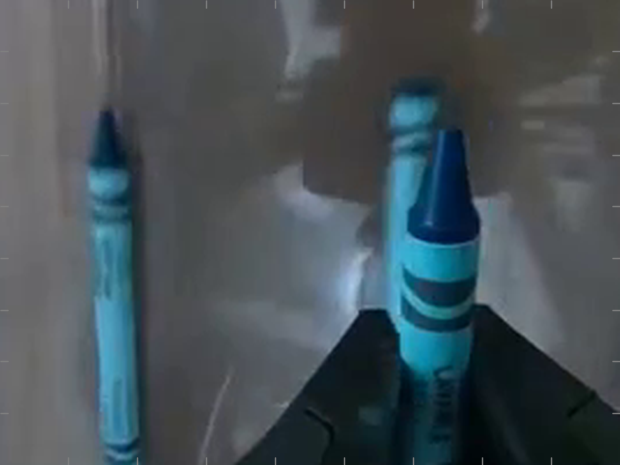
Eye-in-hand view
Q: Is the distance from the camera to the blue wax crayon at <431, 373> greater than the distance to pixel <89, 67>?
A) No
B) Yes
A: A) No
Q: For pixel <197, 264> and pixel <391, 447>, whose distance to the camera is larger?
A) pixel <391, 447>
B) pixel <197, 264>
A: B) pixel <197, 264>
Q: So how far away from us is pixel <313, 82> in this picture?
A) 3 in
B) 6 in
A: B) 6 in
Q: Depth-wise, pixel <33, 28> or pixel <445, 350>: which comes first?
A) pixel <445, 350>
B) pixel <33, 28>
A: A) pixel <445, 350>
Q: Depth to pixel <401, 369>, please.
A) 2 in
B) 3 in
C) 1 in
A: B) 3 in
